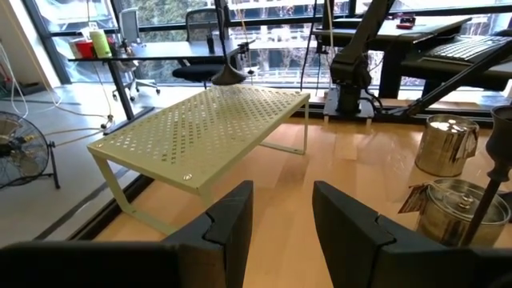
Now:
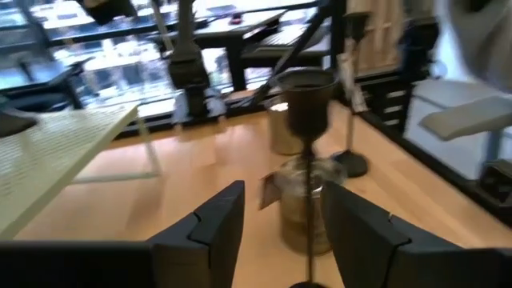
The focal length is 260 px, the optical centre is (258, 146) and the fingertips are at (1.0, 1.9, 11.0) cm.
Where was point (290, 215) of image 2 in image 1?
[431, 227]
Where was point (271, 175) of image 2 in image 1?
[424, 186]
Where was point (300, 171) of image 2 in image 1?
[456, 193]
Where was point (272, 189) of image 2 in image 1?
[416, 199]
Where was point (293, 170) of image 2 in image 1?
[447, 189]
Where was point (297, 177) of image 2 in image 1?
[451, 196]
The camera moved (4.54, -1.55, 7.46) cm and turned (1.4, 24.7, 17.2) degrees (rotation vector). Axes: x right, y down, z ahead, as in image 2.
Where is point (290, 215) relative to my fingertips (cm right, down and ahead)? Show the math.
Match in image 1: (431, 227)
Lens distortion: small
Without the rotation = (431, 227) rotated by (-1.4, -24.7, -17.2) degrees = (314, 189)
Disparity in y = 189 - 215 = -26 px
Pixels from centre = 189 - 146 = 43 px
Depth = (focal length * move down - pixels from centre * move ahead) / disparity = (260 * (-1.55) - 43 * 7.46) / (-26) = (-403 - 320.78) / (-26) = -723.78 / (-26) = 27.8 cm
Right of the camera = (x - centre x) * depth / focal length = (290 - 258) * 27.8 / 260 = 3.4 cm
Down from the camera = (y - centre y) * depth / focal length = (215 - 146) * 27.8 / 260 = 7.4 cm
Offset = (right, down, depth) - fingertips = (3.4, 7.4, 27.8) - (1.0, 1.9, 11.0) = (2.4, 5.5, 16.8) cm
Between the fingers? no
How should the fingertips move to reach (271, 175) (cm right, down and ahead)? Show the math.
Match in image 1: (424, 186)
Lens distortion: small, but the shift is too small to rely on once the turn is undone
Depth by eye ≈ 29.8 cm
Right of the camera = (x - centre x) * depth / focal length = (271 - 258) * 29.8 / 260 = 1.5 cm
Down from the camera = (y - centre y) * depth / focal length = (175 - 146) * 29.8 / 260 = 3.3 cm
Offset = (right, down, depth) - fingertips = (1.5, 3.3, 29.8) - (1.0, 1.9, 11.0) = (0.5, 1.4, 18.8) cm
Between the fingers? no
